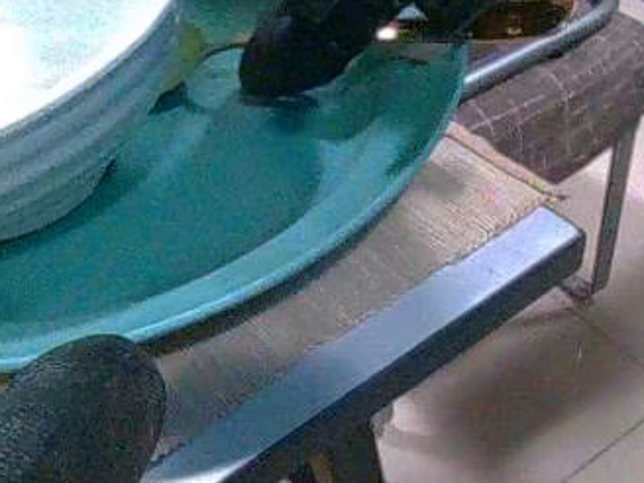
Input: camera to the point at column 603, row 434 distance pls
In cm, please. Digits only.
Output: 86.8
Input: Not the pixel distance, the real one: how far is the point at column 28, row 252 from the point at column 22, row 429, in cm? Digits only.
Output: 16.7
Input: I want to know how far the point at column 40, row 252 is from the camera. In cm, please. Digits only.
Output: 22.8
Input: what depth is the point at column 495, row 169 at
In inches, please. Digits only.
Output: 9.3
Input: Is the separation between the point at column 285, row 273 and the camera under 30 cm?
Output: yes
